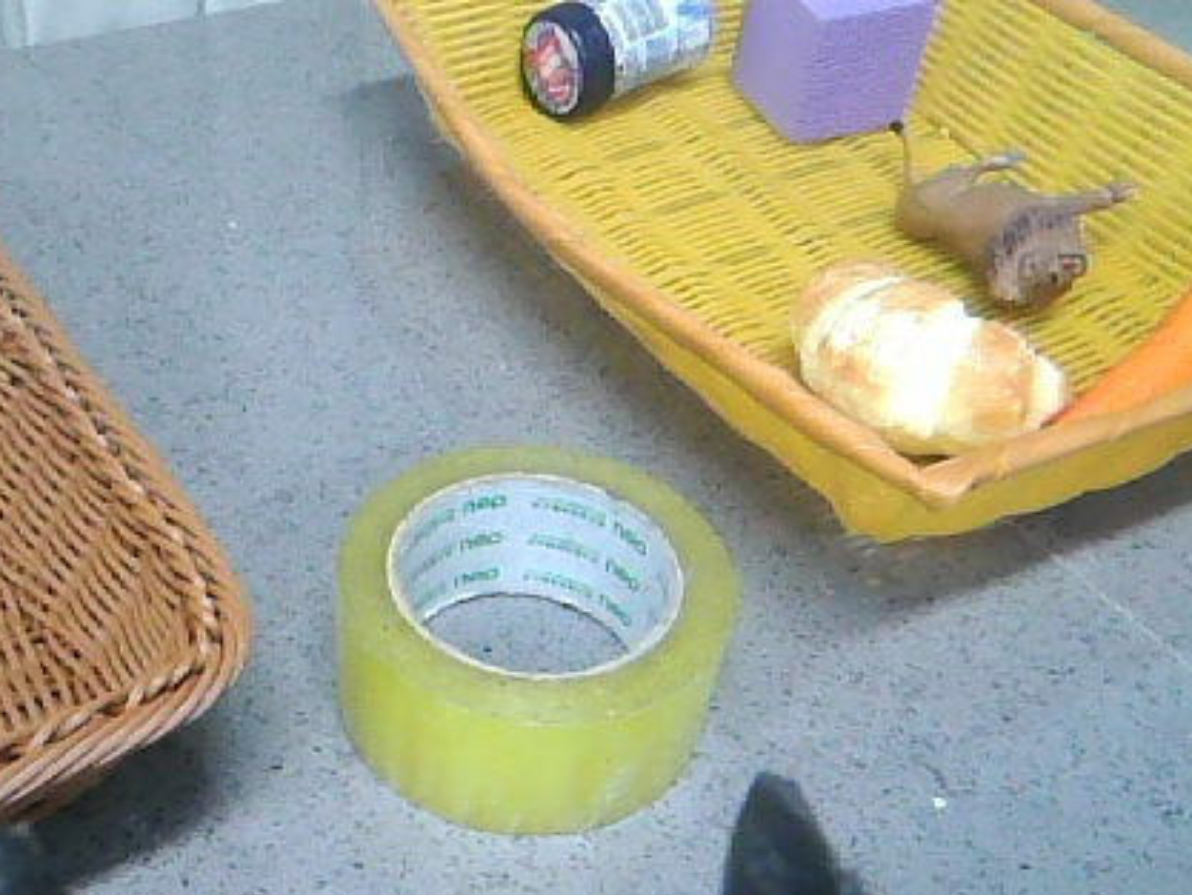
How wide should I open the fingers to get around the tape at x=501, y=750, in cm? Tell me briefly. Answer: Somewhere near 10.2cm.
